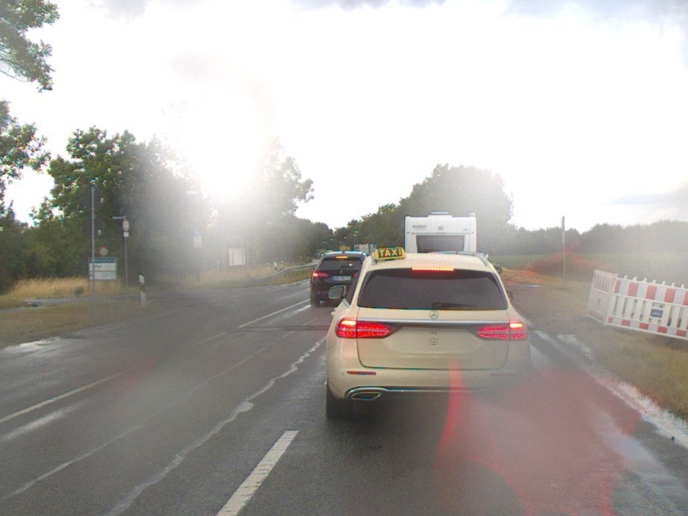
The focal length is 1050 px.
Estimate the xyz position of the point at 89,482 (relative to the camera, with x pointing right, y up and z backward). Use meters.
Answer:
(-1.68, -1.41, -7.17)

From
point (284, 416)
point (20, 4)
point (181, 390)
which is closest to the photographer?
point (284, 416)

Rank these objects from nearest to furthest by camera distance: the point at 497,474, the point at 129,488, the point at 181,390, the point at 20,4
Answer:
the point at 129,488 → the point at 497,474 → the point at 181,390 → the point at 20,4

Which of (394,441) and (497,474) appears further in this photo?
(394,441)

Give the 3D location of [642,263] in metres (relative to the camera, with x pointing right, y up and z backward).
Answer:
(15.40, -0.27, -53.42)

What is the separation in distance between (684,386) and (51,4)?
79.9 ft

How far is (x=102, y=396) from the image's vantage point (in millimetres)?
11548

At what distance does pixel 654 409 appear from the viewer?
32.7ft

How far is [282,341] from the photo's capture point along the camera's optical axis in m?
18.2

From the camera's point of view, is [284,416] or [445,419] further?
[284,416]

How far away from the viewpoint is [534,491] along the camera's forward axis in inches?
267

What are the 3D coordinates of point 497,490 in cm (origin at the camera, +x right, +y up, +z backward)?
(122, -175, -827)

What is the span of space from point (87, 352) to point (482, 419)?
33.8 feet

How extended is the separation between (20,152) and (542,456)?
2920 cm

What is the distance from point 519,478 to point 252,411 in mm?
3020

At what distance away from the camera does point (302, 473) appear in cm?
816

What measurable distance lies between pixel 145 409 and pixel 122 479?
3.15 meters

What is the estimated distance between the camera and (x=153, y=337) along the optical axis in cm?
2037

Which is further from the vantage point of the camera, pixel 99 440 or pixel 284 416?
pixel 284 416

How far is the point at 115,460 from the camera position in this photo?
313 inches

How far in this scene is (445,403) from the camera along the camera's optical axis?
8558 millimetres

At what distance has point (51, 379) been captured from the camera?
13352 millimetres

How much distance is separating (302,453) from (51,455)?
1.89m
